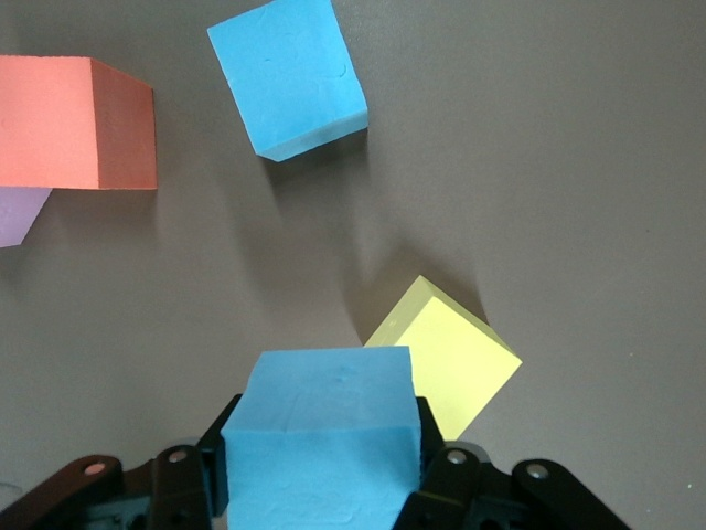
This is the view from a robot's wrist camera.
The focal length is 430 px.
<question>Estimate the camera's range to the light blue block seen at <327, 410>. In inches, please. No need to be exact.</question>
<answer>5</answer>
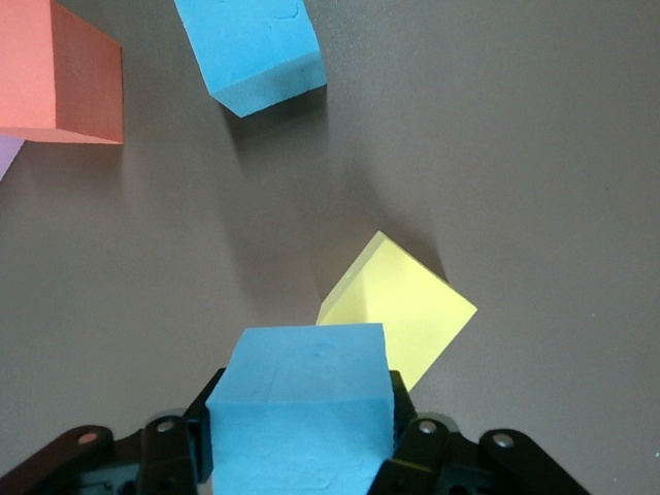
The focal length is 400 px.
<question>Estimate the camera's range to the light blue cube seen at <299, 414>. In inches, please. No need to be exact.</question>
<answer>5</answer>
